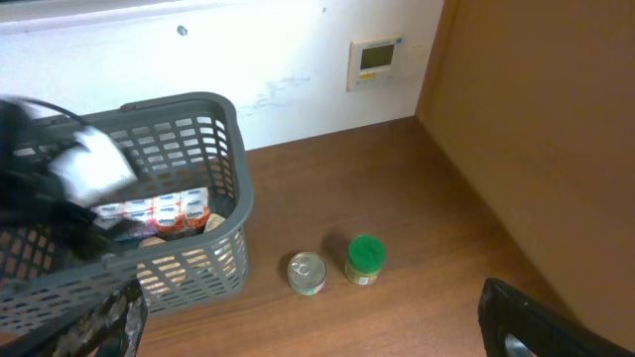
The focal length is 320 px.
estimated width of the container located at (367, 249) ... 2.4 in
